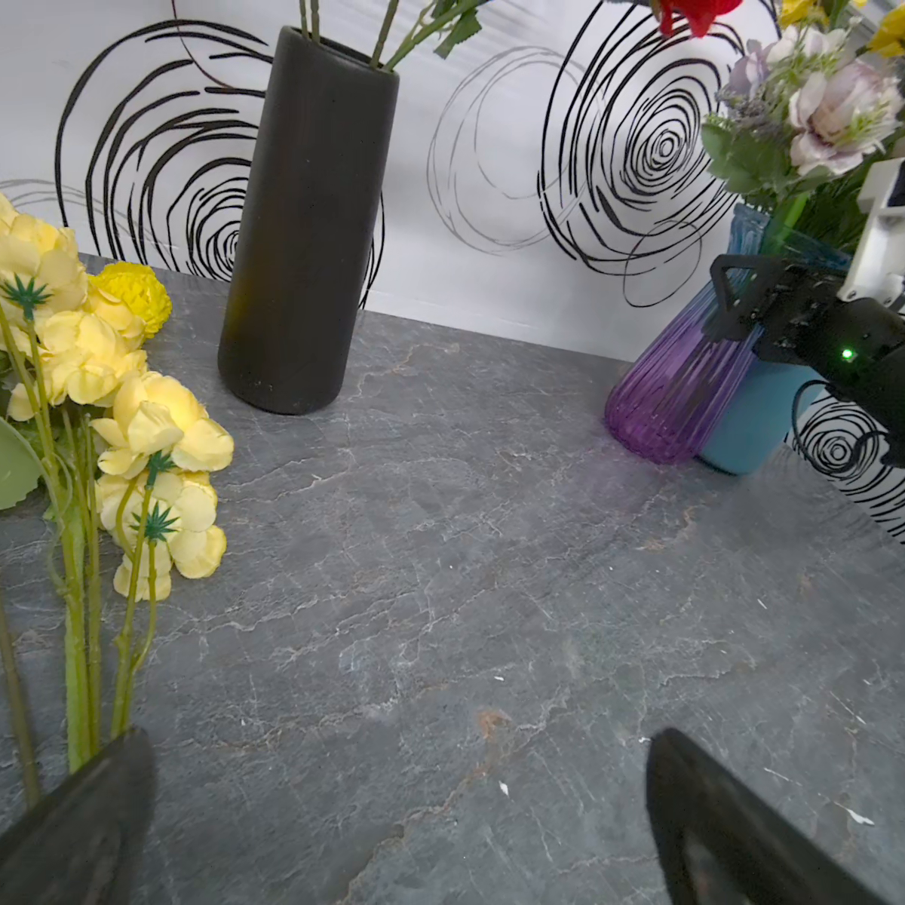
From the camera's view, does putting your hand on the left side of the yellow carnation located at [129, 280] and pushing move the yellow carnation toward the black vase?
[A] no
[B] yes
[B]
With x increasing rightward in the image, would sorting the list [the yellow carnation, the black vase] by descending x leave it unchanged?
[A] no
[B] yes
[A]
